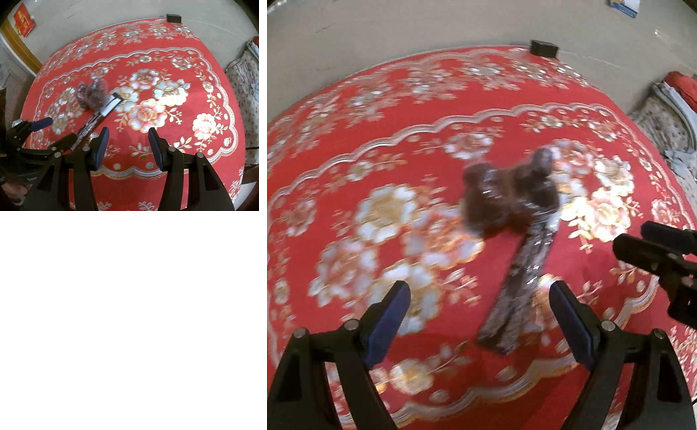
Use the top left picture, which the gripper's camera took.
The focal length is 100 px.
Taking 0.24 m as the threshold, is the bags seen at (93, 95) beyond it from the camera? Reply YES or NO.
NO.

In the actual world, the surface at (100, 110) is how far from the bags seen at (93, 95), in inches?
About 1.2 in.

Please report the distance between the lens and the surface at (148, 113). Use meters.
About 0.162 m.

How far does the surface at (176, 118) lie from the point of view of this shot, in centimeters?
About 14.7 cm.

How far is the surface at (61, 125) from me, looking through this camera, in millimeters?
About 194 mm.

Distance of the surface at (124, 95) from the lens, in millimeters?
About 187 mm.

